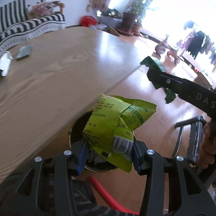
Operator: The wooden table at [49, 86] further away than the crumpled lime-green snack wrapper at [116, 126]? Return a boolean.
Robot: true
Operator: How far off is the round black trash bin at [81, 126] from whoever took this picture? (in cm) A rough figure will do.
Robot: 41 cm
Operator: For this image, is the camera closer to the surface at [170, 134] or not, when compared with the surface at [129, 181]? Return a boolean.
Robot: false
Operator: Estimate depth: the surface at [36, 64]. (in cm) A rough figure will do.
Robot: 23 cm
